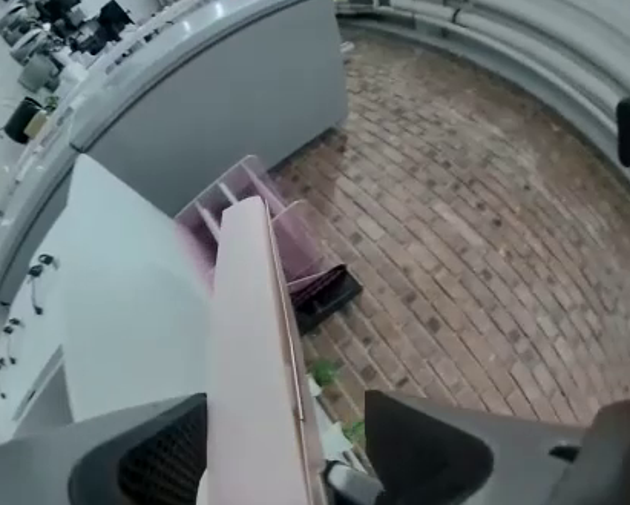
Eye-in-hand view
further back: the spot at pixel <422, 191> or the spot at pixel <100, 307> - the spot at pixel <422, 191>
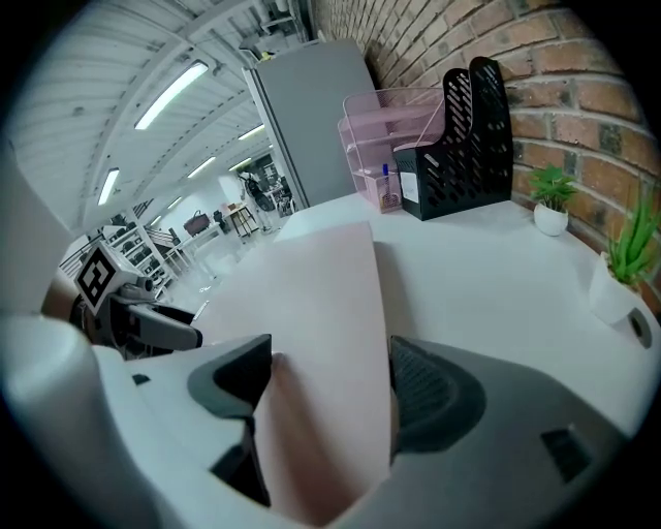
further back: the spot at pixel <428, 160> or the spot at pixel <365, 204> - the spot at pixel <365, 204>
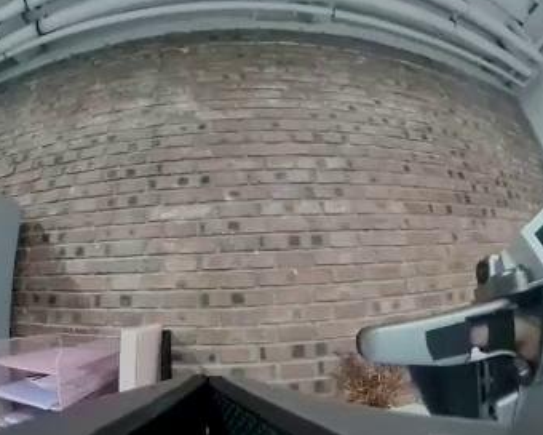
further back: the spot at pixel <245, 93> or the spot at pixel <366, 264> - the spot at pixel <245, 93>
